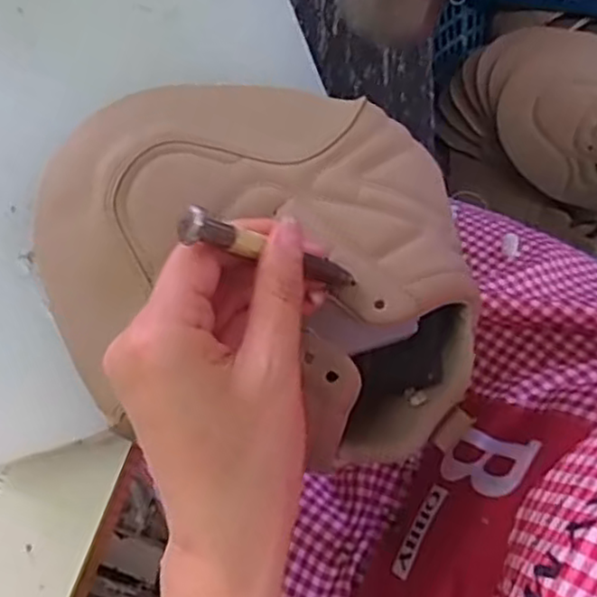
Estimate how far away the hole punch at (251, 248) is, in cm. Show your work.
Edges: (179, 220), (352, 279)
True span ≈ 6.9 cm
Span in pixels = √((352 - 179)² + (279 - 220)²) = 183 px
Focal length ≈ 690 px
Distance from the camera = focal length · true span / span in pixels = 690 · 6.9 / 183 = 26.0 cm
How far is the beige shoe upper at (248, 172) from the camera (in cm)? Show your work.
Edges: (39, 278), (473, 278)
True span ≈ 19.2 cm
Span in pixels = 473 - 39 = 434 px
Distance from the camera = focal length · true span / span in pixels = 690 · 19.2 / 434 = 30.5 cm
